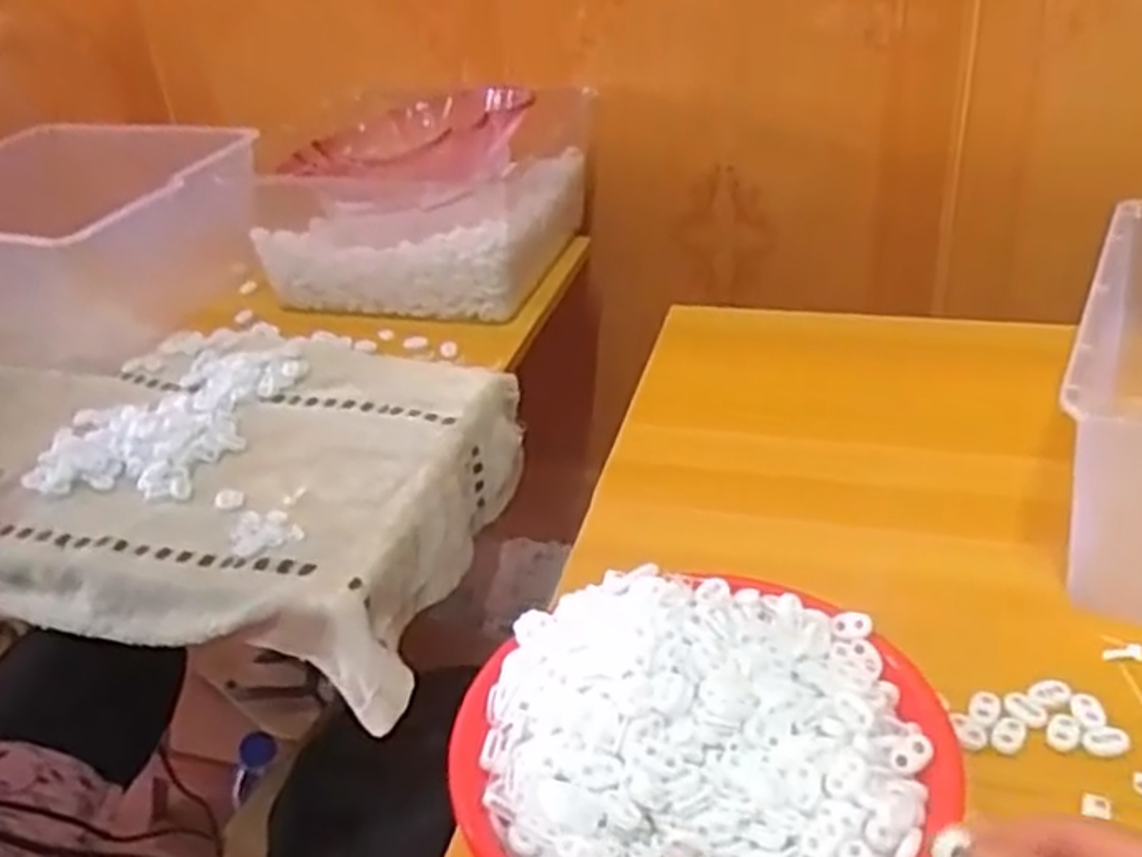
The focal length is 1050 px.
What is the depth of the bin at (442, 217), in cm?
106.2
